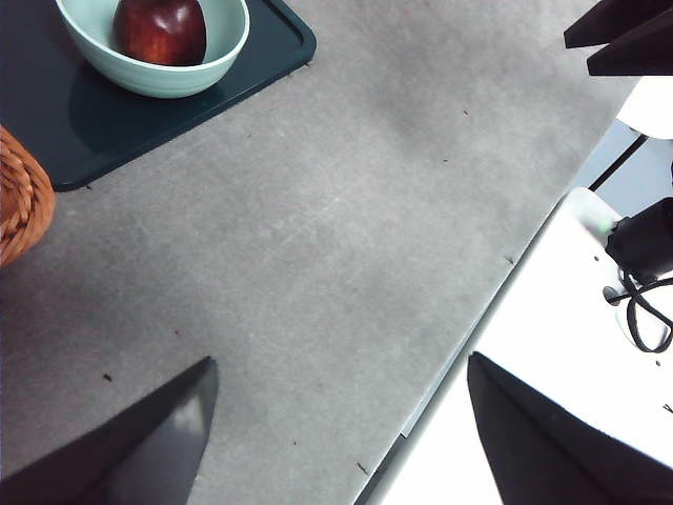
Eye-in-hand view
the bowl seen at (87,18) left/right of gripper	left
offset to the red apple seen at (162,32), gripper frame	left by 0.119 m, then up by 0.096 m, then forward by 0.237 m
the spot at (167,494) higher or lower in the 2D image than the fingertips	lower
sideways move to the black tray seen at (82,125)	left by 0.174 m
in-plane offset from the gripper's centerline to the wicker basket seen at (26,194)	left by 0.153 m, then up by 0.017 m
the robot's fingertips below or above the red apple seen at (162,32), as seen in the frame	below
